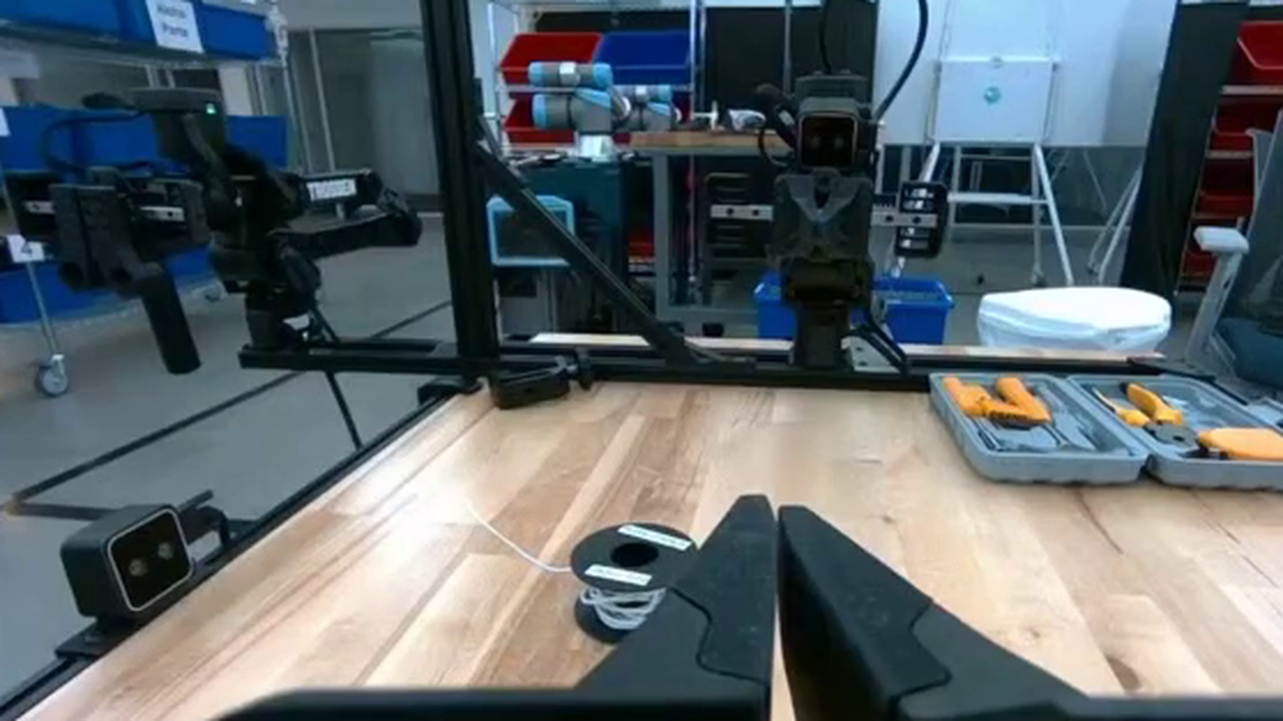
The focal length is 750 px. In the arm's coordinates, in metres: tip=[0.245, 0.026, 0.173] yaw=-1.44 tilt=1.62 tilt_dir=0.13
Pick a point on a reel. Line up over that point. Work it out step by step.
Reel: at (629, 570)
Going straight down, the gripper lands: below the picture
Offset right in the picture ≈ -0.052 m
Offset up in the picture ≈ 0.237 m
Picture right, in the arm's axes = (cos(yaw), sin(yaw)) = (cos(-1.44), sin(-1.44)) = (0.130, -0.991)
Picture up, in the arm's axes = (-sin(yaw), cos(yaw)) = (0.991, 0.130)
Move = offset right * picture right + offset up * picture up = -0.052 * (0.130, -0.991) + 0.237 * (0.991, 0.130) = (0.228, 0.082) m
New position = tip + move = (0.245, 0.026) + (0.228, 0.082) = (0.473, 0.108) m
Distance to move = sqrt(0.228^2 + 0.082^2) = 0.242 m
Already lined up (within 0.02 m)? 0.242 >= 0.02, so no
